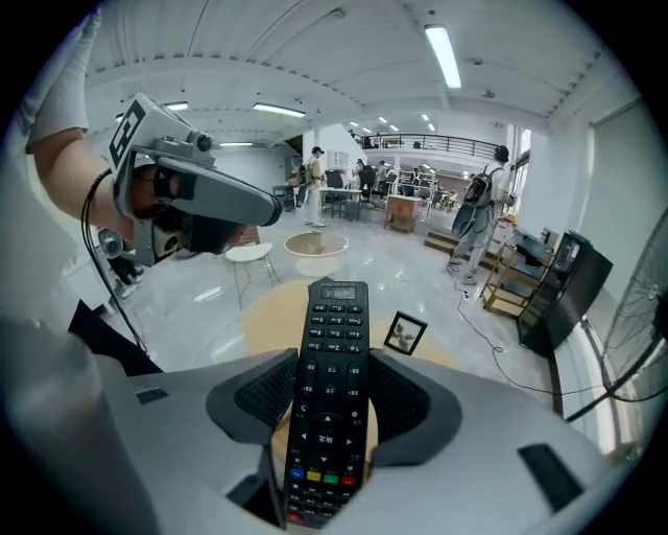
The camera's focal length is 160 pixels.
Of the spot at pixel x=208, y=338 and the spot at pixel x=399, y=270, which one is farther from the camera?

The spot at pixel x=399, y=270

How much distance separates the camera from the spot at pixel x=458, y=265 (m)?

Approx. 2.09m

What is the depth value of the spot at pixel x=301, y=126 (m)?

Approx. 3.78m

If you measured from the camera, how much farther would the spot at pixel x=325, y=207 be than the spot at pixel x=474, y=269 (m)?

Approx. 2.94m

